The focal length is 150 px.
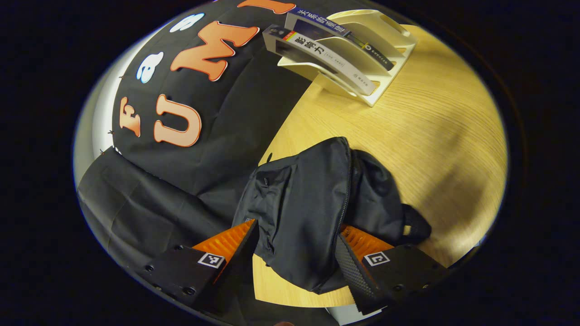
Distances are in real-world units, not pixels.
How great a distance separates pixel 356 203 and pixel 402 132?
0.123 meters

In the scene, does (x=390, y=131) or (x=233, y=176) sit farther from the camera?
(x=233, y=176)

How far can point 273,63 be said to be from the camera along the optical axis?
47.9cm

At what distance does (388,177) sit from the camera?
127 mm

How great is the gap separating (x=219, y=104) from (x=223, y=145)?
0.246 metres

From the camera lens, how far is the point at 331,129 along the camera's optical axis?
0.996ft

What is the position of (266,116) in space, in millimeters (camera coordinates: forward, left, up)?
(657, 112, 272)

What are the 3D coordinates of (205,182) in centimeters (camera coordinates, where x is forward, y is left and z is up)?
(81.9, 54.1, -11.8)

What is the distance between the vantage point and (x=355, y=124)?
236 mm

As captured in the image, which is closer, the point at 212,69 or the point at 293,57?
the point at 293,57

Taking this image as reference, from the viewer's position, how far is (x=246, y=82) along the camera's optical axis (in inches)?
20.34

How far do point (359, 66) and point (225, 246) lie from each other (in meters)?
0.361

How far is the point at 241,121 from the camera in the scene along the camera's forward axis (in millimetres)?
640

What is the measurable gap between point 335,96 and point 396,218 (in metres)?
0.355

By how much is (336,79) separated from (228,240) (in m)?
0.261

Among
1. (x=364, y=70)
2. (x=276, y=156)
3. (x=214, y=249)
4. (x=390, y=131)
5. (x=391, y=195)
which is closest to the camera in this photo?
(x=214, y=249)

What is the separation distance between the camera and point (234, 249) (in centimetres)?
7.9

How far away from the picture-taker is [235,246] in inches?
3.25

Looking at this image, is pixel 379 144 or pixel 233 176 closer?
pixel 379 144

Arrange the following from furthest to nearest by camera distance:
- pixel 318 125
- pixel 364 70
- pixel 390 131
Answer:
pixel 318 125 → pixel 364 70 → pixel 390 131

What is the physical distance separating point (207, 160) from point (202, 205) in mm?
376

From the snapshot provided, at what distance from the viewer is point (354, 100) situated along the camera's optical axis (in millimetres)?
257

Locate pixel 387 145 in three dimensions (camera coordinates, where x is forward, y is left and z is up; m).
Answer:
(0.162, -0.132, 0.032)
